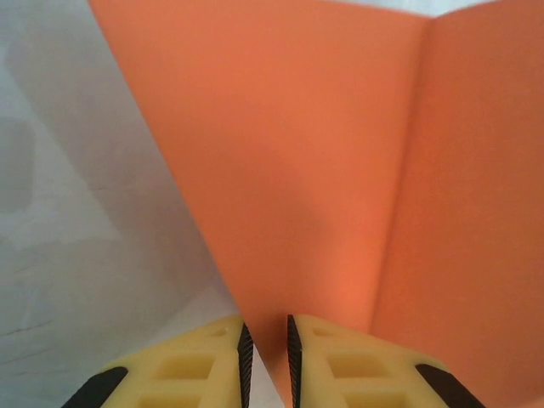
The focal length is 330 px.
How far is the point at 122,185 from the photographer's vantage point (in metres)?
0.087

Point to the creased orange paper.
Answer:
(323, 170)

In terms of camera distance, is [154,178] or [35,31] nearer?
[35,31]

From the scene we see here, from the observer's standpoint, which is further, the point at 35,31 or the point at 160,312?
the point at 160,312

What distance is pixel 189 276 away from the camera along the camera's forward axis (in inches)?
4.06

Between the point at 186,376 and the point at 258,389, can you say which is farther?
the point at 258,389

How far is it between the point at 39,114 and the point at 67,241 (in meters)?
0.030

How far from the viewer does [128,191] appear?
8.8cm

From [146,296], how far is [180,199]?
0.096 ft

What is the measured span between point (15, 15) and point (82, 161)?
0.032 metres

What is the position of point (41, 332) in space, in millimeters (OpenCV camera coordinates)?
(-53, 30, 78)

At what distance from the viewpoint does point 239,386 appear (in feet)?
0.221

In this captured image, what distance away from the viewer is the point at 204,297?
107 mm

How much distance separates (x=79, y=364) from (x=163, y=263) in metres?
0.032

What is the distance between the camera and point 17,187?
72 millimetres

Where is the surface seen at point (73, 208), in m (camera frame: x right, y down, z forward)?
(-0.047, 0.001, 0.080)

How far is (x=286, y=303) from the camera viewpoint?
10.3 cm

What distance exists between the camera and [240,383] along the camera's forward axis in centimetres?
7.2
